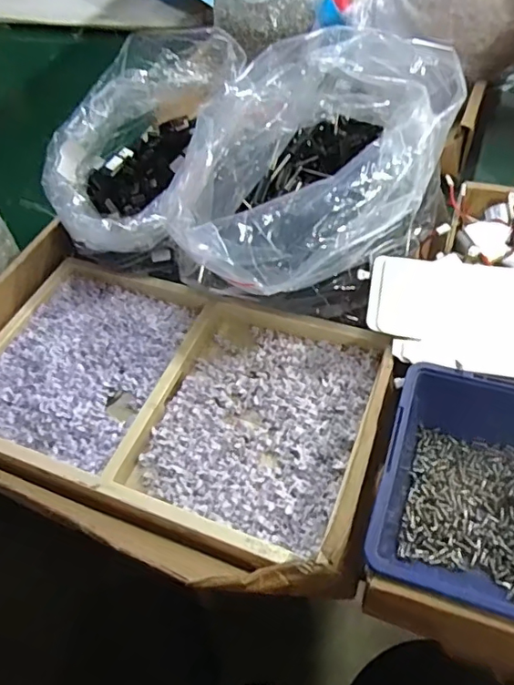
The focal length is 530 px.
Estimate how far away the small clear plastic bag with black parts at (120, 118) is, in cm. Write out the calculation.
Edges: (193, 28), (91, 252)
Real span ≈ 22.4 cm
Span in the image = √((193 − 91)² + (252 − 28)²) = 246 px
Distance from the camera = focal length × real span ÷ span in the image = 530 × 22.4 ÷ 246 = 48.3 cm
